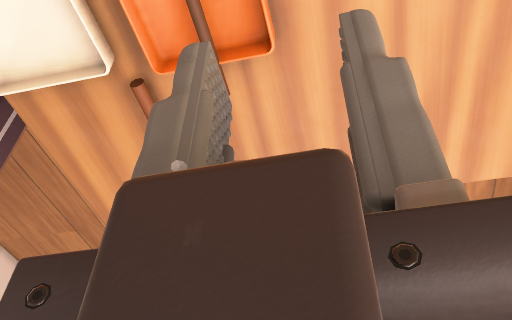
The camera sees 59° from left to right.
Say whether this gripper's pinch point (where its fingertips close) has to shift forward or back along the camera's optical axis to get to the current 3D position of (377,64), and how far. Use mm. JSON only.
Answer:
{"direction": "back", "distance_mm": 38}

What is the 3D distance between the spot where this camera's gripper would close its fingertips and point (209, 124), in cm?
4.5

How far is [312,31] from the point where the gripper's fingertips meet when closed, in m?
0.296

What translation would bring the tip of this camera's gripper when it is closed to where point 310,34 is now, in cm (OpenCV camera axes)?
(4.4, -8.7, 28.1)

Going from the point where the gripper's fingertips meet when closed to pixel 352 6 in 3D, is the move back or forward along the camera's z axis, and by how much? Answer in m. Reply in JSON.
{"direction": "forward", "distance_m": 0.260}

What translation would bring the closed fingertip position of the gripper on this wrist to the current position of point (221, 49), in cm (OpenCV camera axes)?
(-4.2, -7.4, 28.7)

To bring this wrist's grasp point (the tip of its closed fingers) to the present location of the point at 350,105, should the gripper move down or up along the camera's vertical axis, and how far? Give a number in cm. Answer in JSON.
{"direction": "down", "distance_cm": 2.0}

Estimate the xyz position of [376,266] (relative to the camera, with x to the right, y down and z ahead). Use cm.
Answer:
(1.8, 1.6, 6.7)

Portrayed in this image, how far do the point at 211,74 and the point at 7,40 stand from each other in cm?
38.8

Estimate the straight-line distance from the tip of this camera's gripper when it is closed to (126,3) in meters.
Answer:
0.287

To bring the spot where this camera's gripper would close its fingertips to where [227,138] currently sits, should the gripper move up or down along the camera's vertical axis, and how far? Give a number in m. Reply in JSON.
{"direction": "down", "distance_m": 0.026}

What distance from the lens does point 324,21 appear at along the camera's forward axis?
0.426 meters

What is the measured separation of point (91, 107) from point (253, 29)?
0.206 meters

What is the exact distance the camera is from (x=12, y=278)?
0.271 ft

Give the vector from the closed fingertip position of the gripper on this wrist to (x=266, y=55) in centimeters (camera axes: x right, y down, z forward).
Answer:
(0.2, -7.1, 29.9)

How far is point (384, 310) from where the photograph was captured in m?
0.062

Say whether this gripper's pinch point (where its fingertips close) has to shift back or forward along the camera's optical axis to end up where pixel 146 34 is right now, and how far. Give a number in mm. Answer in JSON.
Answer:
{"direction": "forward", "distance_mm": 274}

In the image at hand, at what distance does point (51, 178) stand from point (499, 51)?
164.2 centimetres

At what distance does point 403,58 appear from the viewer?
11.7cm

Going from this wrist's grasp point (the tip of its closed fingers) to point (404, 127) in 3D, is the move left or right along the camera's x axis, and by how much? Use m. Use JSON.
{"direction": "right", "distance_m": 0.024}
